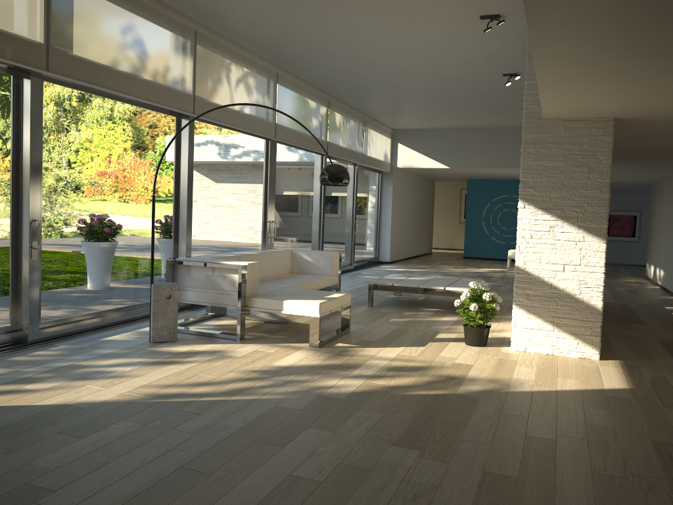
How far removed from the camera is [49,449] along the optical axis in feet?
8.62

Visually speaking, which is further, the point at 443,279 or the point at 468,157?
the point at 468,157

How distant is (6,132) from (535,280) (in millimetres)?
4335

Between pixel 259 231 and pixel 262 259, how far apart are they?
1.47m

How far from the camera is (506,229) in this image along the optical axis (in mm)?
15700

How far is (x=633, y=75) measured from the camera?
331 centimetres

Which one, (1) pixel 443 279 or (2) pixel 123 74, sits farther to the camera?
(1) pixel 443 279

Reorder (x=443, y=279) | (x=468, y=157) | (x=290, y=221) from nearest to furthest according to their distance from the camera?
1. (x=443, y=279)
2. (x=290, y=221)
3. (x=468, y=157)

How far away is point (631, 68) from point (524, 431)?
79.9 inches

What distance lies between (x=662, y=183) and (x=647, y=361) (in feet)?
24.5

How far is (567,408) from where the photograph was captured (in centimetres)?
349

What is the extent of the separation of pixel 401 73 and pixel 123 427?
6326 mm

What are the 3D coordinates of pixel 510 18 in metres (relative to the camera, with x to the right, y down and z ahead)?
(1.68, -2.19, 5.63)

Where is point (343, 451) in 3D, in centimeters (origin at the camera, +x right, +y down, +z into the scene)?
(3, 97, 273)

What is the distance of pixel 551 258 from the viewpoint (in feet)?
15.9

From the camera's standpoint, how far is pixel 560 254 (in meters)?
4.81

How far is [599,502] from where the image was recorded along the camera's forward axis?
7.61ft

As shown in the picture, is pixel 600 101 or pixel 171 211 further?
pixel 171 211

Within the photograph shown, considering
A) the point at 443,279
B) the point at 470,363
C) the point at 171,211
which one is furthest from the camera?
the point at 443,279

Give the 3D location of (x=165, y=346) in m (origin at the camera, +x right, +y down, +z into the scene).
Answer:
(-1.36, 0.81, 4.66)

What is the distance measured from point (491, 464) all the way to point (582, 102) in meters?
2.68

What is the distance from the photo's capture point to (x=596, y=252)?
4.70m

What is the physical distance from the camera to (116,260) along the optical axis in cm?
540
